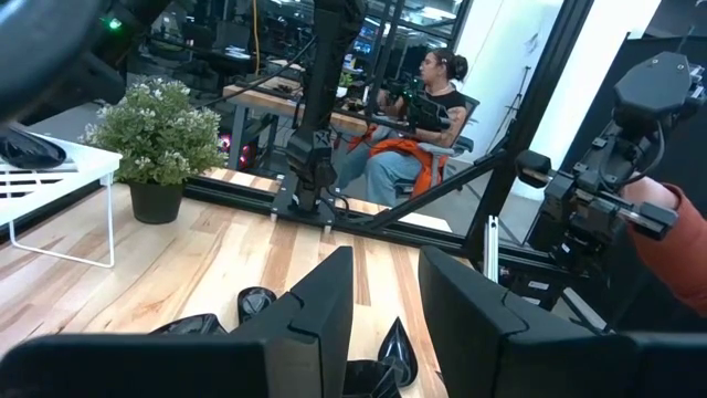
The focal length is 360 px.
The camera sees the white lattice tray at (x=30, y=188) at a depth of three hundred twenty-three millimetres.
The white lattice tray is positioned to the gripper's left.
